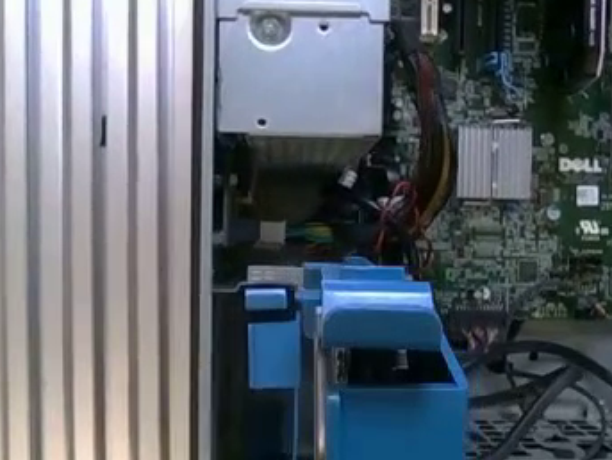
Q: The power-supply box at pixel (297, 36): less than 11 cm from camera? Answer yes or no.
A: No.
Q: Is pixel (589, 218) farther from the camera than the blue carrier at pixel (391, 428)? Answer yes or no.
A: Yes.
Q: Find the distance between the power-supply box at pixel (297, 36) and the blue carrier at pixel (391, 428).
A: roughly 0.189 m
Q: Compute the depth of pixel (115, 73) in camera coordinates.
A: Somewhere near 0.431 m.
